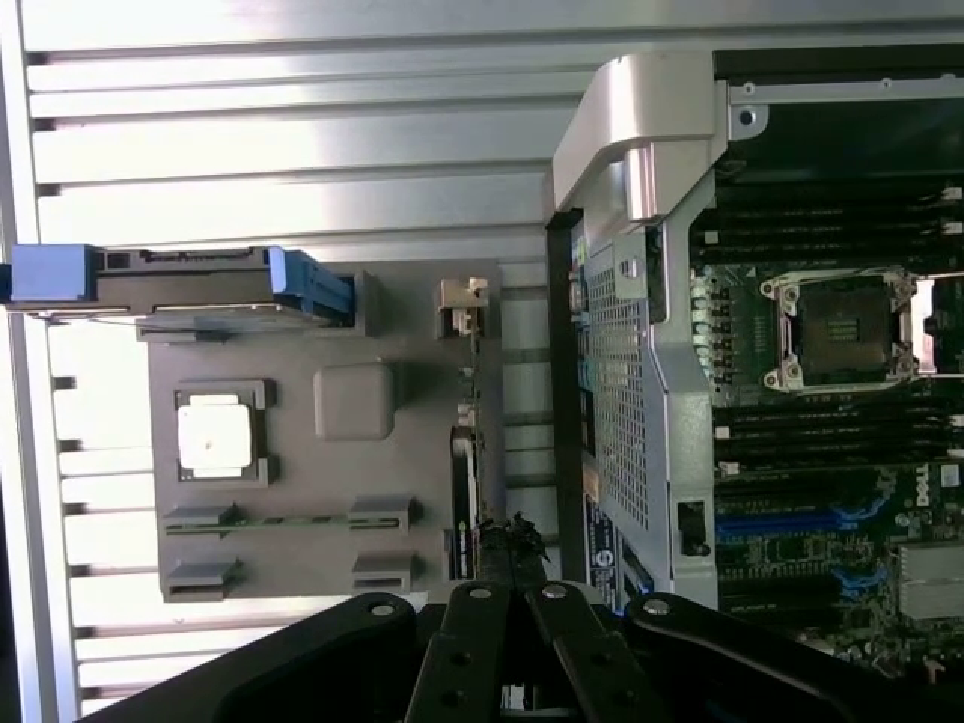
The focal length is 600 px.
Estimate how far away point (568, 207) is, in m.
0.311
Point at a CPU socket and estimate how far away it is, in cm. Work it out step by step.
Location: (845, 335)
Endpoints: (777, 333), (911, 329)
Apparent size = sqrt((911 - 777)^2 + (333 - 329)^2) = 134 px
Real size: about 8.2 cm
Distance = focal length * real size / apparent size = 600 * 8.2 / 134 = 36.7 cm
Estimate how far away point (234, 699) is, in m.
0.077
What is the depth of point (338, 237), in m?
0.370
